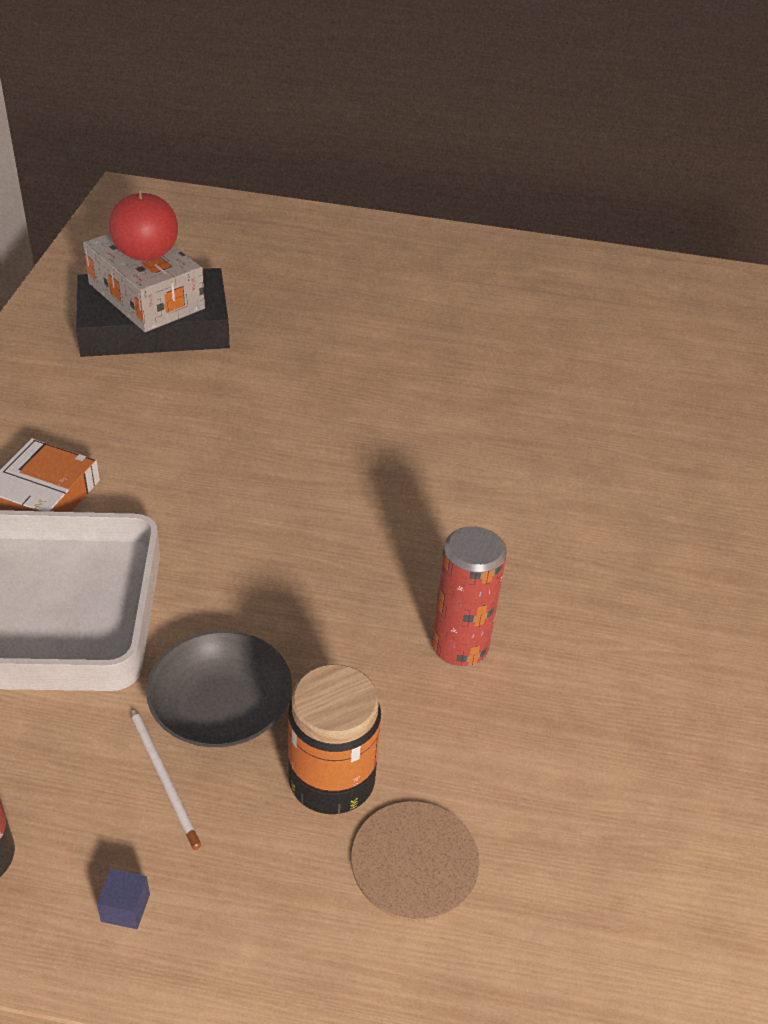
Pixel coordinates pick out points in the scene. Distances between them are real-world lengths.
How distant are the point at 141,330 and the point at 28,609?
16.00 inches

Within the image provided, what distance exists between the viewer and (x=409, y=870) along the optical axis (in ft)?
2.921

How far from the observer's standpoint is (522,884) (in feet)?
2.925

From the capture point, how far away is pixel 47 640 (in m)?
1.034

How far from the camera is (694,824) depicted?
93.8 cm

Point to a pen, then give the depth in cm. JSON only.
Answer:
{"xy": [166, 781], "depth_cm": 93.1}

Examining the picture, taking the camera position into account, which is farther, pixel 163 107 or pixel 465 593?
pixel 163 107

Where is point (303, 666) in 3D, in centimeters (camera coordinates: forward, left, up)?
(103.3, 7.2, -13.9)

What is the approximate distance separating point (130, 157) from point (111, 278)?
225.5cm

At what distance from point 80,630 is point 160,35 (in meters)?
3.519

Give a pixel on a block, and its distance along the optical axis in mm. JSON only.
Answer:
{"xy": [123, 899], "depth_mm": 835}

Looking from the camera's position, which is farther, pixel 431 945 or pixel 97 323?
pixel 97 323

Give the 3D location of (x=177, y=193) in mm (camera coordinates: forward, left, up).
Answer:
(1624, 292, 450)

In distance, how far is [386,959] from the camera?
0.843 meters

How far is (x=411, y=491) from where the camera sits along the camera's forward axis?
3.958ft

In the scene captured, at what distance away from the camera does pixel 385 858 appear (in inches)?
35.30

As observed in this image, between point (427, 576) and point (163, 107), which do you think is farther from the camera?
point (163, 107)

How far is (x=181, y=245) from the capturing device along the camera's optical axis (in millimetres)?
1526

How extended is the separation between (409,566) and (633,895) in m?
0.380
